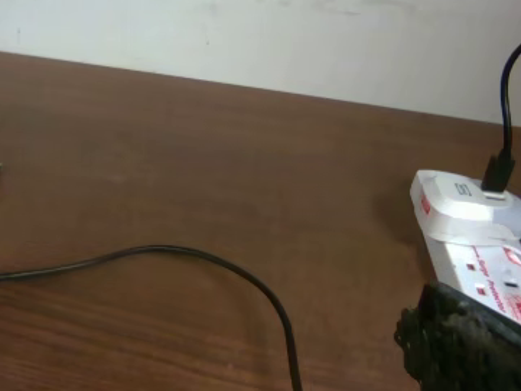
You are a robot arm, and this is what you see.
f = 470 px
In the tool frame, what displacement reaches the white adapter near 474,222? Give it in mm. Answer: 197mm right, then 127mm down, then 203mm forward.
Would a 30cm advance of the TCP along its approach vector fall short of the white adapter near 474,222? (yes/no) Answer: No.
